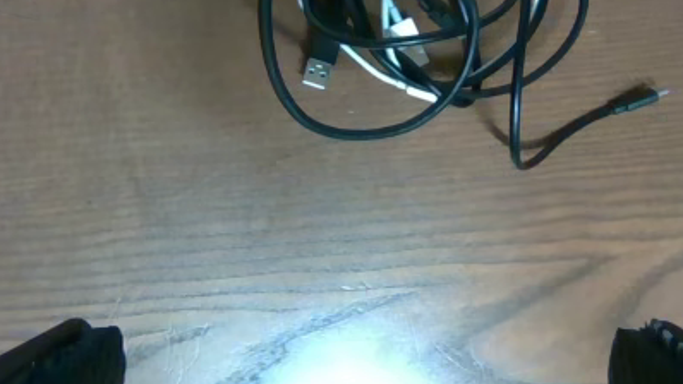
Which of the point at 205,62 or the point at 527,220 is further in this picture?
the point at 527,220

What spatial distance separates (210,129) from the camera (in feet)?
0.925

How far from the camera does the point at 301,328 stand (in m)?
0.292

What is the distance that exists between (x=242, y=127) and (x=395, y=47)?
0.092 metres

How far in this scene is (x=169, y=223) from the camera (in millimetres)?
282

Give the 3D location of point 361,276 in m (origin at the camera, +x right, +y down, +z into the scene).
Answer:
(0.011, 0.044, 0.294)

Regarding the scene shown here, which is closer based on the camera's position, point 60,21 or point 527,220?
point 60,21

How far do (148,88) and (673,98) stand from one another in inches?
11.39

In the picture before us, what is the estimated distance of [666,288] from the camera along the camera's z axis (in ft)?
1.030

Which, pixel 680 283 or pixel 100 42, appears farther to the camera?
pixel 680 283

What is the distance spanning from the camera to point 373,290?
29.5cm

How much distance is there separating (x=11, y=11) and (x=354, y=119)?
6.84 inches

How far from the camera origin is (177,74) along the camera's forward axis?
0.915 ft

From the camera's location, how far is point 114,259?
281mm

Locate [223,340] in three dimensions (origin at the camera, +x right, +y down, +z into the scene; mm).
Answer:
(-59, 74, 289)

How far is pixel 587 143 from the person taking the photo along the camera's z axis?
0.999 feet

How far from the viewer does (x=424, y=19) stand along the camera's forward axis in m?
0.290

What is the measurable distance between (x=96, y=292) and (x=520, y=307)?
0.219m

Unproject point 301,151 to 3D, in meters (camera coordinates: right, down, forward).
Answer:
(-0.020, -0.021, 0.288)

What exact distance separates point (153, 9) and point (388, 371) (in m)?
0.221

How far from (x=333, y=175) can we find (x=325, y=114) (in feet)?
0.106
